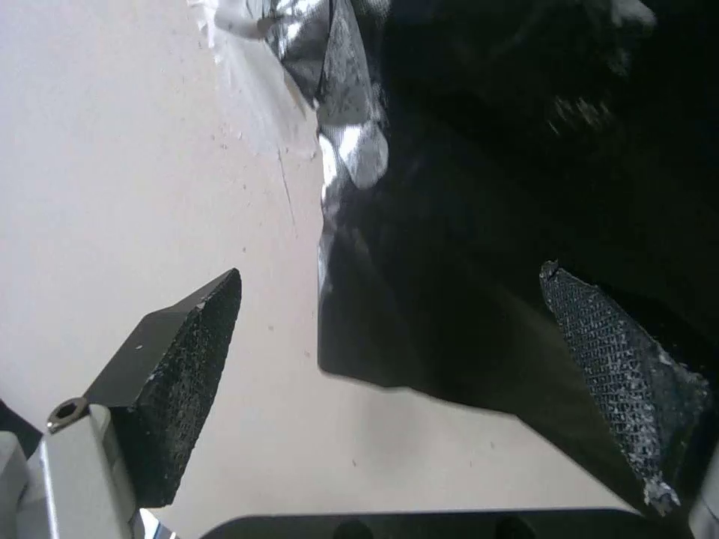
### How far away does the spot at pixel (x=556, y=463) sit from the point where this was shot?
280 mm

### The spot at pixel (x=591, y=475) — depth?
273 mm

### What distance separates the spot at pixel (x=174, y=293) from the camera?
380 mm

